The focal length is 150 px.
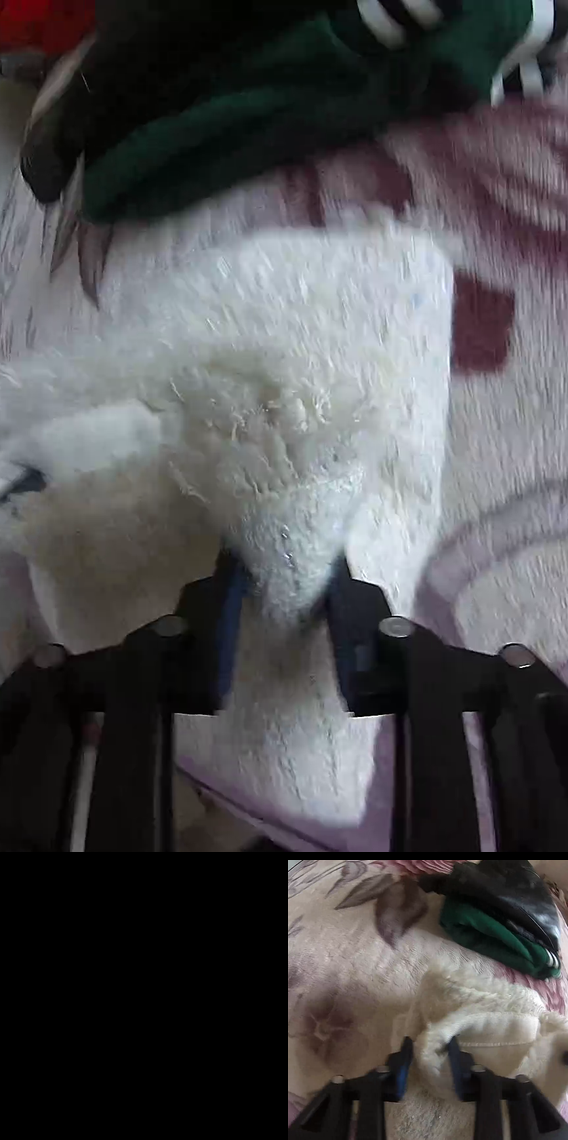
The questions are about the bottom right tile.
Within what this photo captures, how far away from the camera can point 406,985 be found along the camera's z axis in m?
0.285

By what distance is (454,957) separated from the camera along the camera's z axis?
1.079 ft

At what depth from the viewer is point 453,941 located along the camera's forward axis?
339 mm

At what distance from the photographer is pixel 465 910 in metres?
0.256

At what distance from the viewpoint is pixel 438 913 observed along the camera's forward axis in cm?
35.4

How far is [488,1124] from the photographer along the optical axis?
0.042 meters

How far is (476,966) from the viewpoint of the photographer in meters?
0.338

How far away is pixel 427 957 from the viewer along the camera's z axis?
311 mm

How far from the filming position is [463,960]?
332 millimetres
